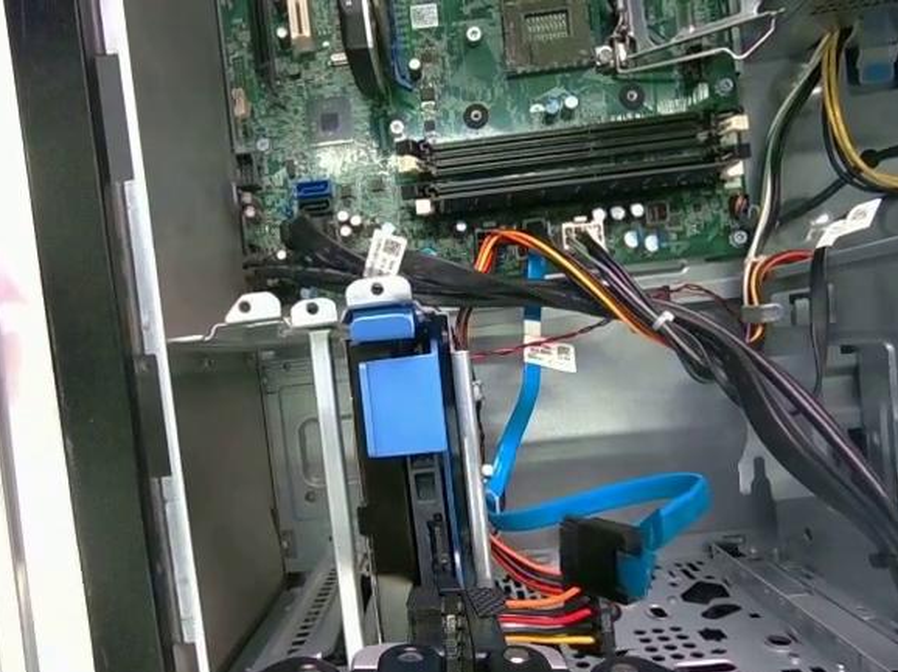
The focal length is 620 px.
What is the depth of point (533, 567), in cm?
18.6
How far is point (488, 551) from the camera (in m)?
0.18
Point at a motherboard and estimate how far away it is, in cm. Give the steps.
Pixel: (438, 123)
Opposite edges: (233, 131), (743, 131)
Size in the image = 743 − 233 = 510 px
True size ≈ 24.4 cm
Depth = focal length × true size / size in the image = 620 × 24.4 / 510 = 29.7 cm
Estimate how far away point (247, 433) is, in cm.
29.2
